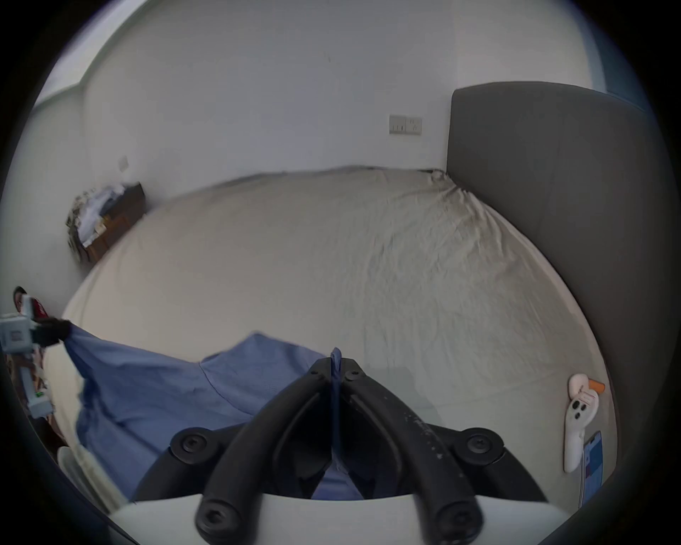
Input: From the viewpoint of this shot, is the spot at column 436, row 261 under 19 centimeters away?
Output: no
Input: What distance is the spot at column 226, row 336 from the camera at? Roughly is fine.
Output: 29 centimeters
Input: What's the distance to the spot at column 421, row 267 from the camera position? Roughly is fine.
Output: 38 centimeters
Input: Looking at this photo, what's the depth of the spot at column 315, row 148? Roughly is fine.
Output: 95 centimeters
